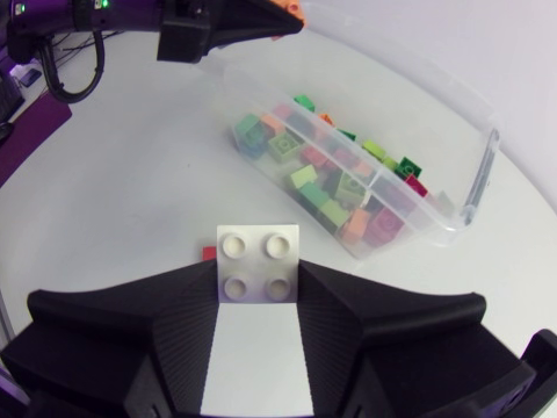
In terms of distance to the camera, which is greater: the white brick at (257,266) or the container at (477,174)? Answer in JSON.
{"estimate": "container"}
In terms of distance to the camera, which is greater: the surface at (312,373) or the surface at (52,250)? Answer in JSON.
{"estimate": "surface at (52,250)"}
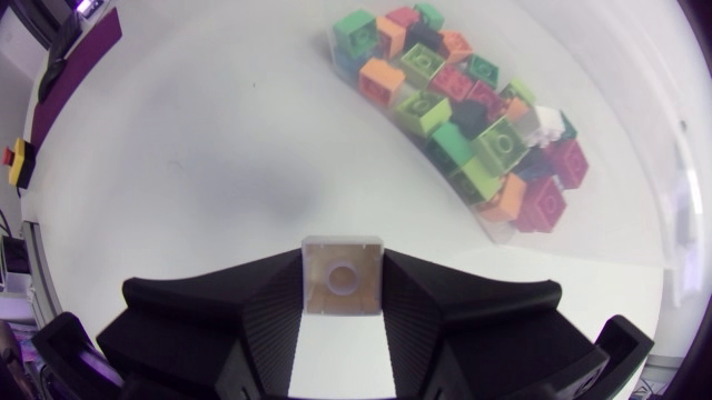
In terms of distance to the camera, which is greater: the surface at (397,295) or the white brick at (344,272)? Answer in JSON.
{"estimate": "white brick at (344,272)"}
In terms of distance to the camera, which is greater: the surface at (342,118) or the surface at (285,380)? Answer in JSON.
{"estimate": "surface at (342,118)"}
